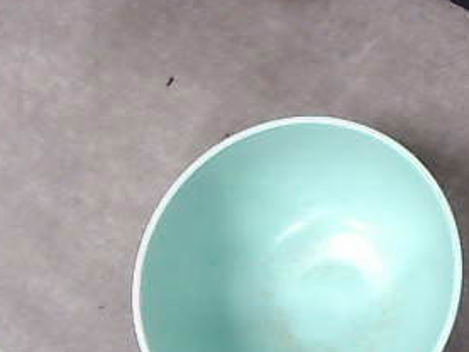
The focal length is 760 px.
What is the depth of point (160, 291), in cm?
28.8
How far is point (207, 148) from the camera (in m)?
0.353
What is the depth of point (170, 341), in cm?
28.4
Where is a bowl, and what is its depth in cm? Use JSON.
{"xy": [298, 281], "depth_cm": 32.0}
